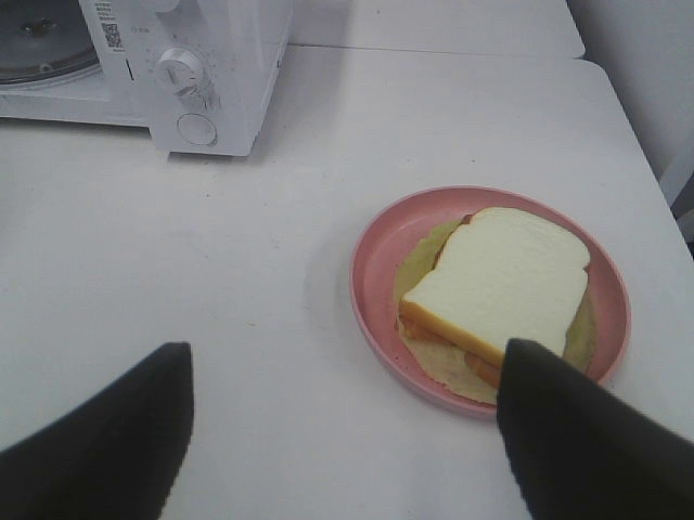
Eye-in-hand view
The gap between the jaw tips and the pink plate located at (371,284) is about 32 cm.
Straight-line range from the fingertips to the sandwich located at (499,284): 29 cm.
